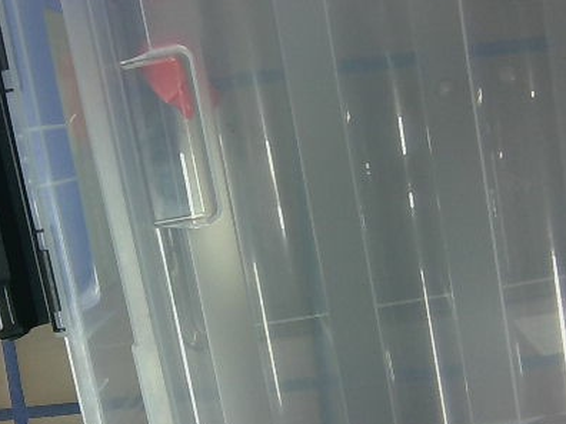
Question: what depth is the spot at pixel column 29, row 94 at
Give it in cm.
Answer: 31.1

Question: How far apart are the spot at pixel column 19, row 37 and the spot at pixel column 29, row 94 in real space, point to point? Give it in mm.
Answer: 27

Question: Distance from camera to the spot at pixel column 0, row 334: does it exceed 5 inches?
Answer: yep

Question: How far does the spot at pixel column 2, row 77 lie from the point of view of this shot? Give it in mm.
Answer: 314

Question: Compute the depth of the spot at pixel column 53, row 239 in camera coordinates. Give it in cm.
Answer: 32.0

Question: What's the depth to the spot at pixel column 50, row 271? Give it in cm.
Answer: 32.4

